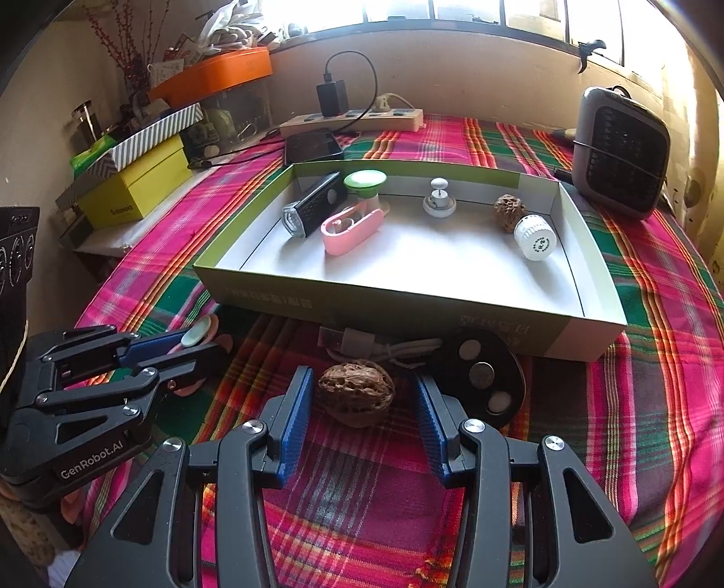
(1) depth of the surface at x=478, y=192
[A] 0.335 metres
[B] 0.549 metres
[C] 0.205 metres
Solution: [C]
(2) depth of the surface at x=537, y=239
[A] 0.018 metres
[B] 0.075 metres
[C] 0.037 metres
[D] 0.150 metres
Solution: [D]
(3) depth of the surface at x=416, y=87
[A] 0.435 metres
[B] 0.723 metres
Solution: [A]
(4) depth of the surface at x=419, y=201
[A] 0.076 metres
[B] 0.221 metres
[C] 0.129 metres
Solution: [B]
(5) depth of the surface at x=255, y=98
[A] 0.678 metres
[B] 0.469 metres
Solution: [B]
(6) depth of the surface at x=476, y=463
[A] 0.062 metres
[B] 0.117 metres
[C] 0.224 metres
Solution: [A]
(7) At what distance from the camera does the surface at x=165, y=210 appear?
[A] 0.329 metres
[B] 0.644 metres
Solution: [A]
